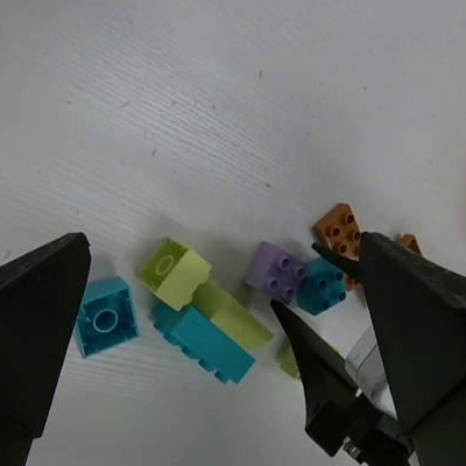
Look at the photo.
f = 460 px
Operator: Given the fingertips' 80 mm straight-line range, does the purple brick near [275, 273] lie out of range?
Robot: yes
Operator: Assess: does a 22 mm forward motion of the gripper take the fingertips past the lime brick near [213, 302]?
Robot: no
